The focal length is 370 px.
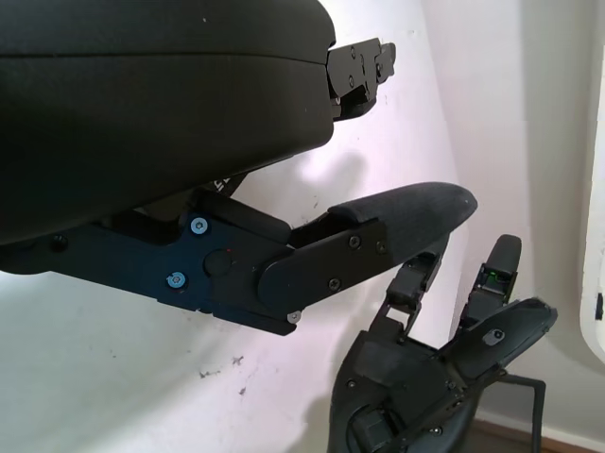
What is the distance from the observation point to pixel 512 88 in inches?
17.36

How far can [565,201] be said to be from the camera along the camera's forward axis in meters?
0.503

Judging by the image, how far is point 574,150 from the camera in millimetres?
453

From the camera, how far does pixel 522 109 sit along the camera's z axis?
0.452 metres

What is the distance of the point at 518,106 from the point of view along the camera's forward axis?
0.451 m

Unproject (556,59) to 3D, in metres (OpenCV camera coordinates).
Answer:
(0.277, -0.177, 0.399)

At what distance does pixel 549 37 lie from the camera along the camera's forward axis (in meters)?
0.388

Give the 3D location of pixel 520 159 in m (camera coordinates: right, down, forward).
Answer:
(0.294, -0.086, 0.494)

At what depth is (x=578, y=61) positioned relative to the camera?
15.38 inches

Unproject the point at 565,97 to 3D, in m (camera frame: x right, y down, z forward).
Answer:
(0.302, -0.143, 0.420)

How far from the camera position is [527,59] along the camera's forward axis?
0.413m

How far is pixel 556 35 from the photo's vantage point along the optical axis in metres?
0.384

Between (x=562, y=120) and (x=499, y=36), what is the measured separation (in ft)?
0.420
